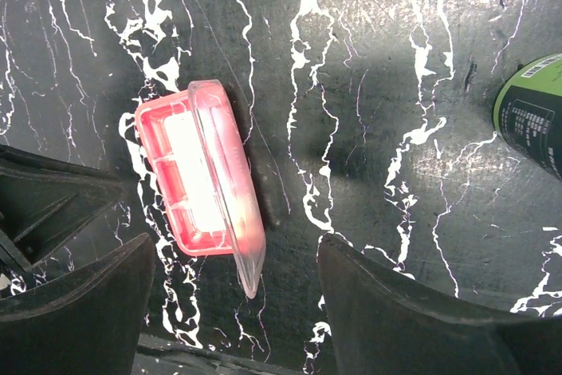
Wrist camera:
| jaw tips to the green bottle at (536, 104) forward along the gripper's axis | 0.030 meters |
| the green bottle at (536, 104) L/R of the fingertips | right |
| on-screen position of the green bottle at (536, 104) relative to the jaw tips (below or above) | above |
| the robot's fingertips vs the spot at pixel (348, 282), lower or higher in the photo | higher |
